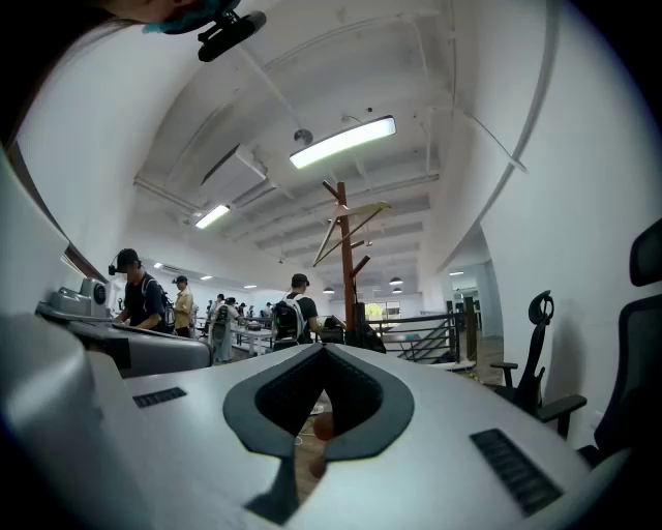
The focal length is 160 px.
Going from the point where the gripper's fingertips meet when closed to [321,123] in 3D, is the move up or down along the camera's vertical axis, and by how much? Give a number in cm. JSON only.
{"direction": "up", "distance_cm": 168.1}

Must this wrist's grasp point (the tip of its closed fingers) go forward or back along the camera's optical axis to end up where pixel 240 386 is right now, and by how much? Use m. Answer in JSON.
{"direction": "back", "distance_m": 0.049}

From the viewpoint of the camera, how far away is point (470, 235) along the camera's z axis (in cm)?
188.0

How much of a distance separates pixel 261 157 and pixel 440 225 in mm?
3611

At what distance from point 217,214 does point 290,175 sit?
1438mm

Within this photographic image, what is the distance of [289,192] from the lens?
2745mm

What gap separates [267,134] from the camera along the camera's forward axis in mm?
1552

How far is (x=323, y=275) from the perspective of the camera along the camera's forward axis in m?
5.077

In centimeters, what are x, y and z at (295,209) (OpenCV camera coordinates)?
(-75.1, -117.5, 318.8)

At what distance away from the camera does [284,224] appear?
12.287 ft

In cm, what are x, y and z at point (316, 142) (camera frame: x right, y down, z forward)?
(-15.3, -130.0, 140.7)

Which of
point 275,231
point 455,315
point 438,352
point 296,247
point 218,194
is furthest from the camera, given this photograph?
point 296,247

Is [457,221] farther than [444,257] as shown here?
No

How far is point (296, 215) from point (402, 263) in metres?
3.560

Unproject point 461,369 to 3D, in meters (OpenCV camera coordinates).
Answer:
(2.059, 1.638, 1.732)

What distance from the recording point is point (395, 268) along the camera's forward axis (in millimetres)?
4826

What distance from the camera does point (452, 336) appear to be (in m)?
2.462

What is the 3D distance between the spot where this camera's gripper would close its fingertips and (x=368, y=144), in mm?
2642

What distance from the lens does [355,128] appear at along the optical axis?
1.242 m

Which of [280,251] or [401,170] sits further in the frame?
[280,251]

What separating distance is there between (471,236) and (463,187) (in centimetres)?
77.1

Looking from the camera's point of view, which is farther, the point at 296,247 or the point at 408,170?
the point at 296,247

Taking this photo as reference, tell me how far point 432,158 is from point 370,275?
12.380 feet

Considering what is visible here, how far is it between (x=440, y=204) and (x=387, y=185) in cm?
122.2

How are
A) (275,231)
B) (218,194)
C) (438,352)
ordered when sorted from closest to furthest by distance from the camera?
(218,194)
(438,352)
(275,231)

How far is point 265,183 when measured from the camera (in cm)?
185.1

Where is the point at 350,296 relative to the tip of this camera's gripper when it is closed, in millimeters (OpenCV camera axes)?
(68, 46, 365)
